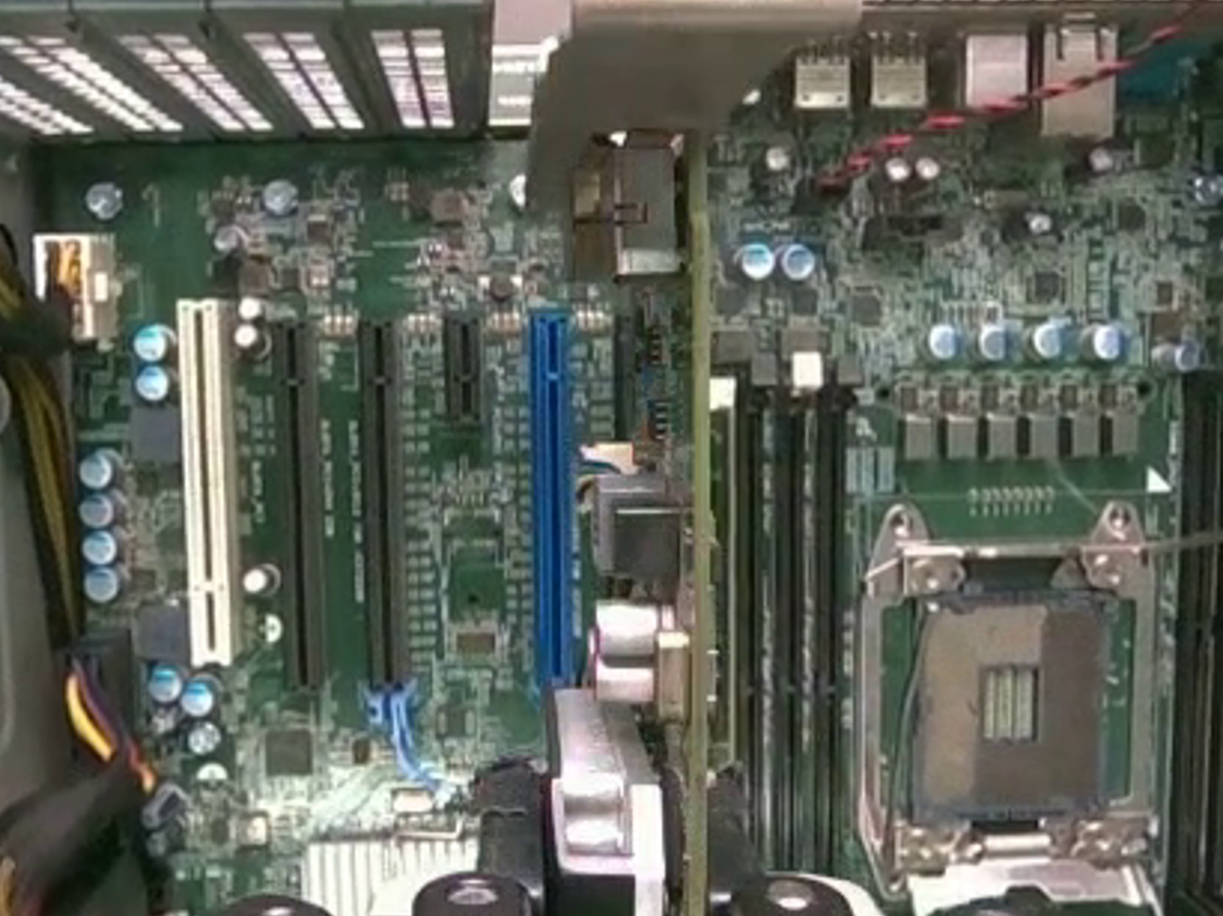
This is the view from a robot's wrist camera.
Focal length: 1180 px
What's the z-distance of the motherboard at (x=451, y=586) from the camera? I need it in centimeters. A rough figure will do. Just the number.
29

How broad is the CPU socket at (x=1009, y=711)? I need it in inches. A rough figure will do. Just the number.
3

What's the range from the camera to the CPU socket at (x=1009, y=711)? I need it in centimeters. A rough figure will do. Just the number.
30

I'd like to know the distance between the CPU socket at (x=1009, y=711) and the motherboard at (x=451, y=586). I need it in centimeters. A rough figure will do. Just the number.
15

